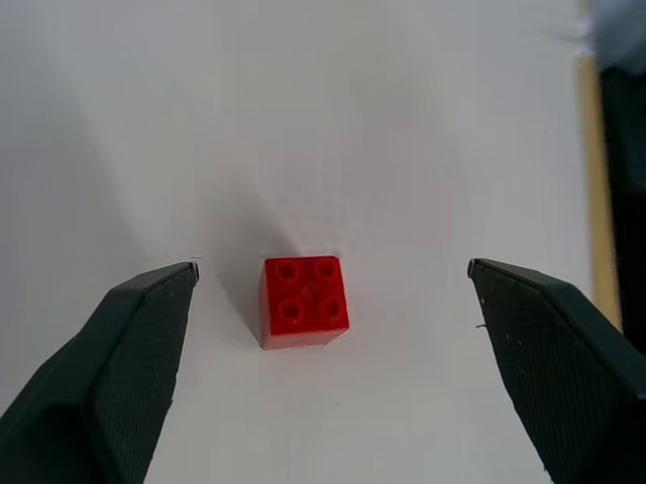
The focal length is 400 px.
### Depth of the red cube @ 304,300 from the viewer (inches)?
5.8 inches

### How much extra depth does pixel 250,173 have over pixel 137,301 (inches)?
5.0 inches

### How much distance separates the camera from pixel 541,317 (inches)?
2.9 inches

### Give me the range from the camera to pixel 212,248. (in inches)
6.9 inches

### Is pixel 561,454 set back farther from the camera than pixel 277,337?
no

